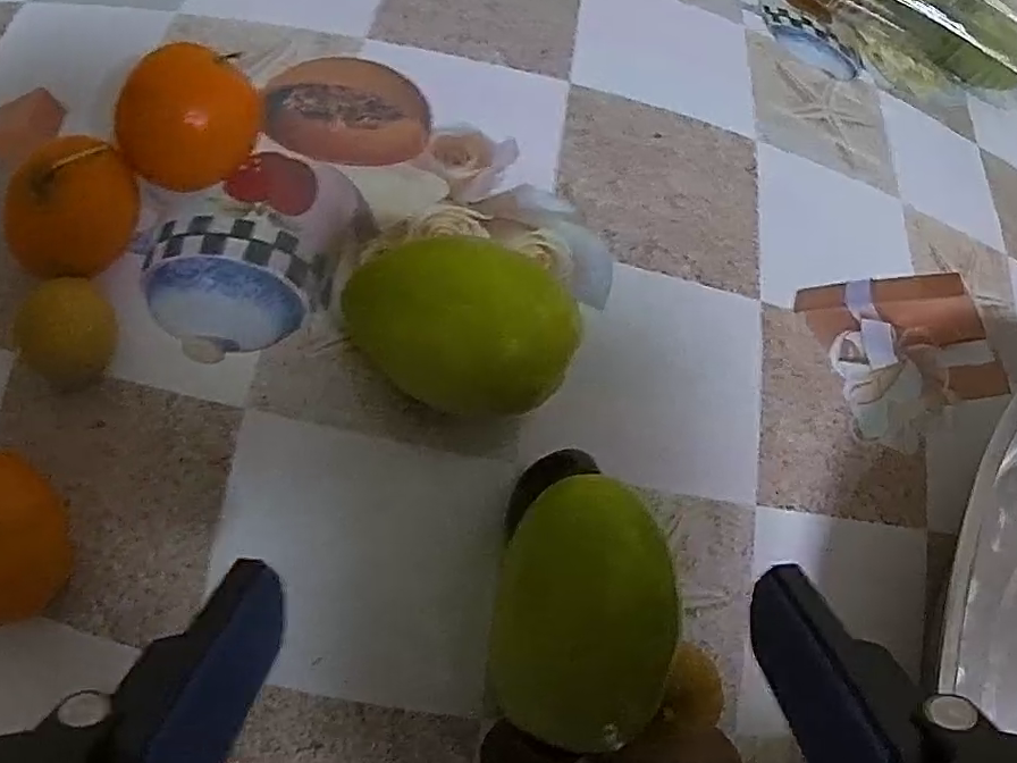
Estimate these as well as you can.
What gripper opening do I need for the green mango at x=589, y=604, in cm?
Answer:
Approximately 3.4 centimetres.
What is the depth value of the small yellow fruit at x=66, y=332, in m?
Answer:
About 0.135 metres from the camera.
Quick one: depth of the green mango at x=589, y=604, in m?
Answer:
0.114 metres, roughly.
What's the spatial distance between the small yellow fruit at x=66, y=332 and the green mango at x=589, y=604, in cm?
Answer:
Just about 12.6 centimetres.
